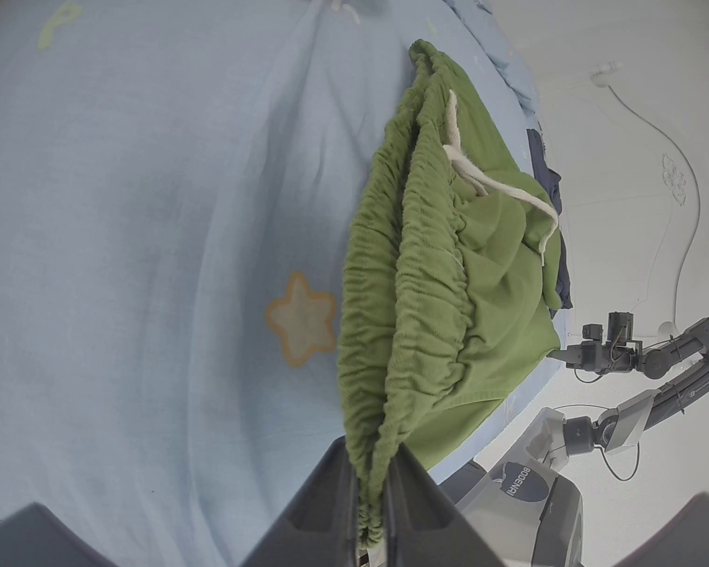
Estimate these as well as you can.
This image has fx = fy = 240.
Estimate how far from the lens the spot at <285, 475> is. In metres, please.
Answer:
Depth: 0.083 metres.
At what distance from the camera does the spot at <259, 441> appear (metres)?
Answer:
The depth is 0.080 metres.
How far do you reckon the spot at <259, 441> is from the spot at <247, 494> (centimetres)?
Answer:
2.5 centimetres
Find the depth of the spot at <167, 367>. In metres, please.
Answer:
0.066 metres from the camera.
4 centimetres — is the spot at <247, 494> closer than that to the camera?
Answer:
No.
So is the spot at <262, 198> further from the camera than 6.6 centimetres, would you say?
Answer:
Yes.
